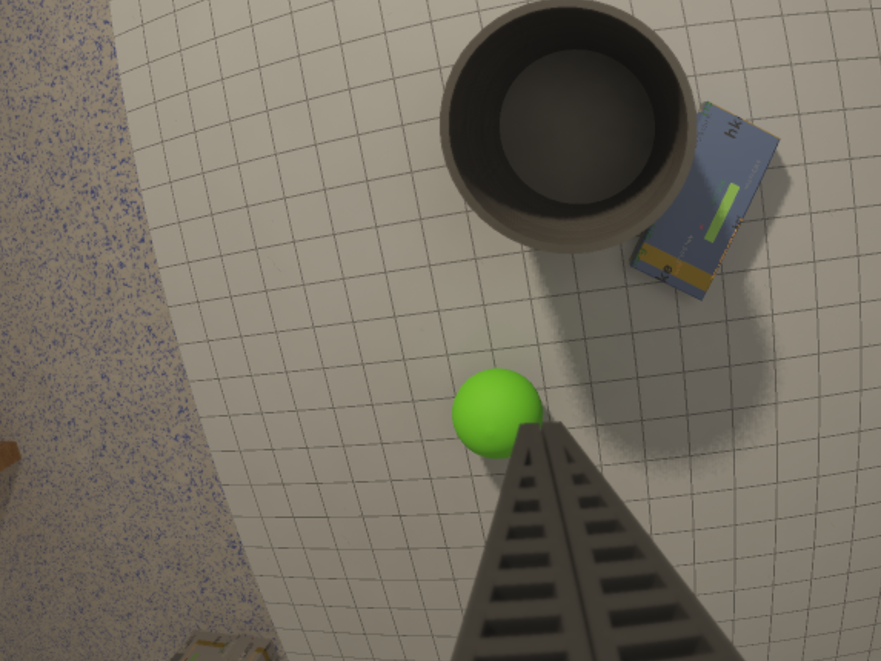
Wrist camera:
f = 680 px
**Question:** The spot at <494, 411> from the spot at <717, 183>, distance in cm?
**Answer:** About 13.8cm

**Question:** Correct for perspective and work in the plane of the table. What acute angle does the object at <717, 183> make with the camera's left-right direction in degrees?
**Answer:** About 68 deg

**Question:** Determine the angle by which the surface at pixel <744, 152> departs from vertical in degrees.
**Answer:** About 90 deg

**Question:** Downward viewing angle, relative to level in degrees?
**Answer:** About 68 deg

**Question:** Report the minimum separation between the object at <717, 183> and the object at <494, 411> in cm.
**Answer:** About 7.1cm

